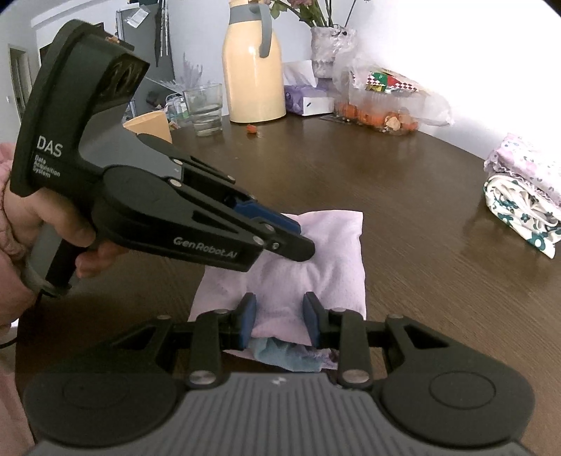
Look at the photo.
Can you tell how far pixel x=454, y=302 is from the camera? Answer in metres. 0.177
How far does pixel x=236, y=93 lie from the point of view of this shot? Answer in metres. 0.529
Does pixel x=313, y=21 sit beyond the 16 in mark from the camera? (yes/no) yes
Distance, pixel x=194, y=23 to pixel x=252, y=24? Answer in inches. 69.5
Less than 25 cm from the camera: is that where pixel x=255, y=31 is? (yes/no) no
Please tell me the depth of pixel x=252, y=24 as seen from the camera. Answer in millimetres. 421
